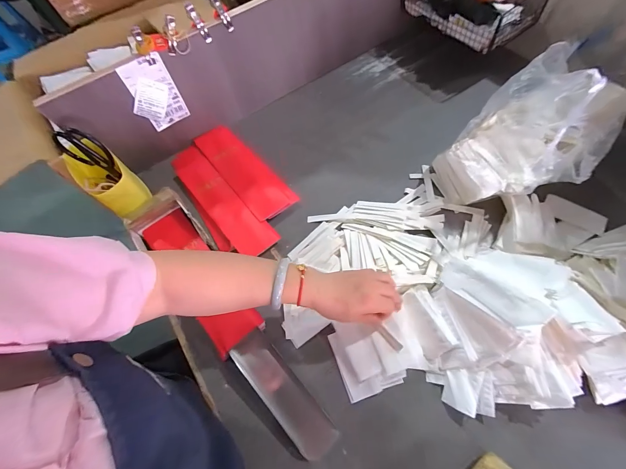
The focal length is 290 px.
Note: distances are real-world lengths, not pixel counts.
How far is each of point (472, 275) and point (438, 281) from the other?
51 mm

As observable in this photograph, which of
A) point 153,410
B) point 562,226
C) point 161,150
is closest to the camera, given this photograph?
point 153,410

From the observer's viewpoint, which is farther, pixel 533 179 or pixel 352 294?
pixel 533 179

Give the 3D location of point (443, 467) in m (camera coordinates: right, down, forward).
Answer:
(0.168, 0.300, 0.369)

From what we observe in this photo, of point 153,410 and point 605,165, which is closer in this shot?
point 153,410

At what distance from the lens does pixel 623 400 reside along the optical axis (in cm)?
36.4

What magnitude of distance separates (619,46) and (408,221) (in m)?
0.501

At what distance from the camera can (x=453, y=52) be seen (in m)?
0.689

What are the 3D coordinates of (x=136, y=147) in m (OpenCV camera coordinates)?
(-0.367, -0.180, 0.598)

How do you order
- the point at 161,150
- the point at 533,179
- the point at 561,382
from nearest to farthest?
the point at 561,382 → the point at 533,179 → the point at 161,150

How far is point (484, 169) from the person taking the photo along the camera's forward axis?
17.91 inches

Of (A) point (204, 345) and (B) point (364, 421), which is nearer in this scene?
(B) point (364, 421)

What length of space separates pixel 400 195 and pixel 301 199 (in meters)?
0.189

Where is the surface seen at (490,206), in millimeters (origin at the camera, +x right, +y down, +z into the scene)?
(323, -52, 521)

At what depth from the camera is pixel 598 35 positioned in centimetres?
53.4

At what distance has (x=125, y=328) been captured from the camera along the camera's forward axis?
26.6 cm

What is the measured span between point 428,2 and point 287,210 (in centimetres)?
59.3

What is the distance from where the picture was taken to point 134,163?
0.616 metres

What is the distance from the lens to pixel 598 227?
47.4cm

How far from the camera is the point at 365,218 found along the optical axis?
0.524m

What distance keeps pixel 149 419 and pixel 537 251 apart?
541 mm

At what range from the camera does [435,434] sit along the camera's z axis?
384 mm

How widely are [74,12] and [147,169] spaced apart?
69.0 centimetres
